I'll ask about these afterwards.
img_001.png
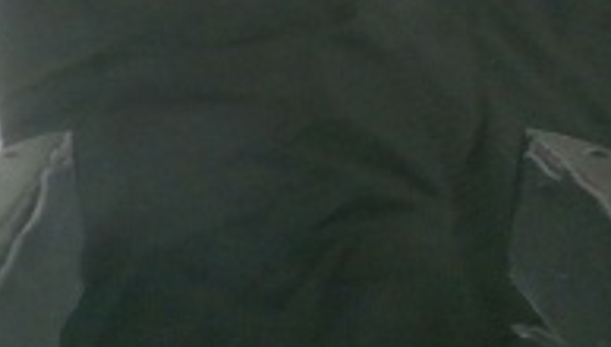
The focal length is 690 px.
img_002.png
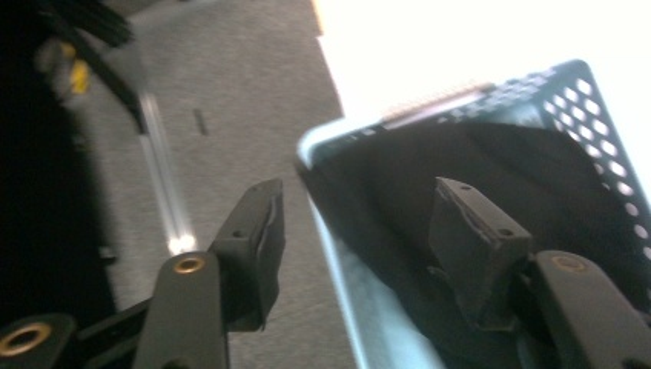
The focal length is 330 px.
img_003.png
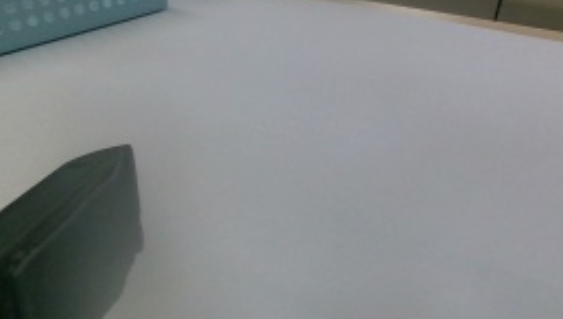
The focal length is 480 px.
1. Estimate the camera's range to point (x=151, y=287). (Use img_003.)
Point (x=151, y=287) lies at roughly 18.8 centimeters from the camera.
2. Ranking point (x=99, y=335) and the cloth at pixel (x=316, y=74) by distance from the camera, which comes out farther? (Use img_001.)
When point (x=99, y=335) and the cloth at pixel (x=316, y=74) are compared by camera distance, the farther is the cloth at pixel (x=316, y=74).
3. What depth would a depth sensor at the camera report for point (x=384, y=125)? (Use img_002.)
The camera is separated from point (x=384, y=125) by 25.2 centimeters.
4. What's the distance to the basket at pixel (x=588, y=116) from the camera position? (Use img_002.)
Measured from the camera, the basket at pixel (x=588, y=116) is 23.3 centimeters away.
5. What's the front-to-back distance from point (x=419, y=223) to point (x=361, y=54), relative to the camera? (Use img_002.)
Measured from the camera, point (x=361, y=54) sits behind point (x=419, y=223) by 7.9 centimeters.
